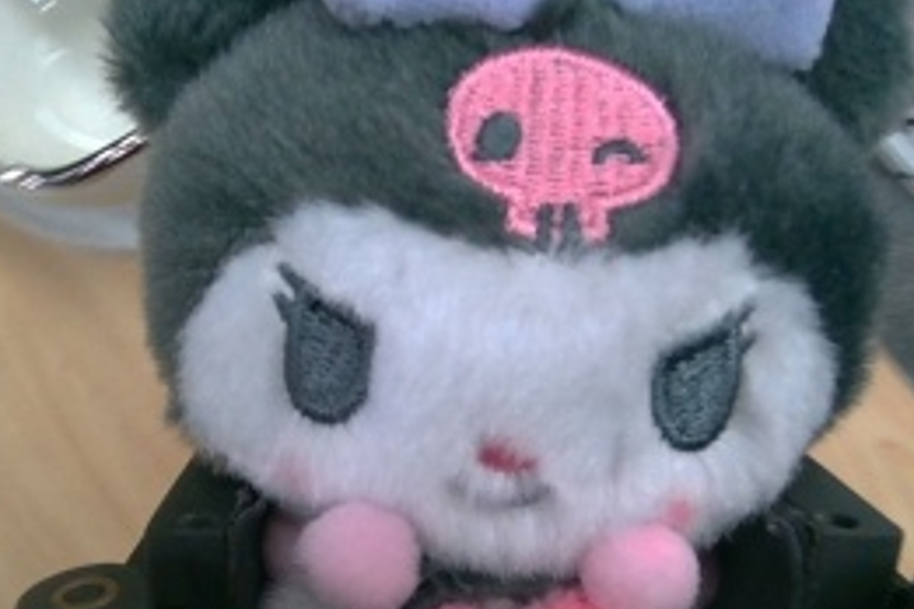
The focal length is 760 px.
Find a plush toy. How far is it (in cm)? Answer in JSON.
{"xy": [513, 229], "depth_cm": 6.5}
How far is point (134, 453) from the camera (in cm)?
29.2
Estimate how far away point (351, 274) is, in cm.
6.7
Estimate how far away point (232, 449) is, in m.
0.08
